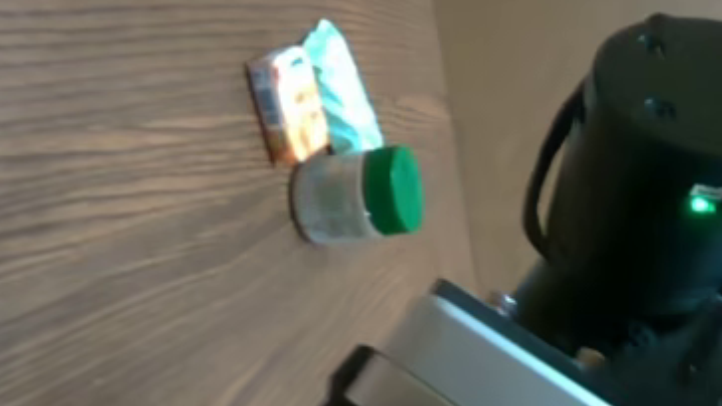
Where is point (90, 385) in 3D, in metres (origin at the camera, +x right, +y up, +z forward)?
(-0.125, -0.084, 0.289)

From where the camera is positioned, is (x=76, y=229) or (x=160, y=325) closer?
(x=76, y=229)

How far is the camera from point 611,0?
877 mm

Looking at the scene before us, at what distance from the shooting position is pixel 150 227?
1.121 feet

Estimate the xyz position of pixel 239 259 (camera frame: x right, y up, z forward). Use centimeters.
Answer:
(-7.9, -3.7, 41.6)

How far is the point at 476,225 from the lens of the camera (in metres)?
0.987

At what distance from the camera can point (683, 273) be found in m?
0.158

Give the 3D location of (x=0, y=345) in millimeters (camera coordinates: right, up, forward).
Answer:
(-145, -57, 251)

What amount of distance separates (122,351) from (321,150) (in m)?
0.238

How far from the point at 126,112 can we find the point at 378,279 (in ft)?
1.158

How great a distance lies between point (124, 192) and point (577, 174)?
0.790 feet

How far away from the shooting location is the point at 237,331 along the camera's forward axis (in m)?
0.402

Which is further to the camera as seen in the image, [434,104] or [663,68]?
[434,104]

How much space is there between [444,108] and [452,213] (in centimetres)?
15.4

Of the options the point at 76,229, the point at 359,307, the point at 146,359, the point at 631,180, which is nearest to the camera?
the point at 631,180

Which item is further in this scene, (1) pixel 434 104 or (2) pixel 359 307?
(1) pixel 434 104

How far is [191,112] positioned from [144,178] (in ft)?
0.213

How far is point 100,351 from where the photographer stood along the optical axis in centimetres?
29.8

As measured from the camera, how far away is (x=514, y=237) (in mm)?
974

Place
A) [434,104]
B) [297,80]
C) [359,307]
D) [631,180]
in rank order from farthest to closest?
1. [434,104]
2. [359,307]
3. [297,80]
4. [631,180]

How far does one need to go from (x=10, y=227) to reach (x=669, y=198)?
244mm

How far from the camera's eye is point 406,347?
11.0cm

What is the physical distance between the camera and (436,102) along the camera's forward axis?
91.8 cm
